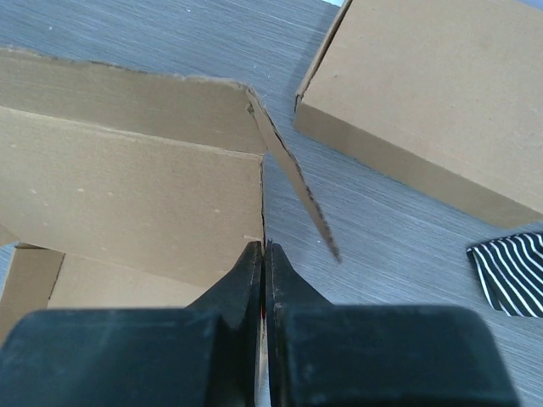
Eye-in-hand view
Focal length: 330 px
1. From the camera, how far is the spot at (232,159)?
Roughly 14.8 cm
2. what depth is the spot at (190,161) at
Roughly 15.6 cm
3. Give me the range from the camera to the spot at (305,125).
Roughly 36.0 cm
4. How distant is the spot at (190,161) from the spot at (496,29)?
Roughly 34.0 cm
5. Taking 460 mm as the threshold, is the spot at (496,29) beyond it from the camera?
No
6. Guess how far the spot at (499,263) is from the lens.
Roughly 34.8 cm
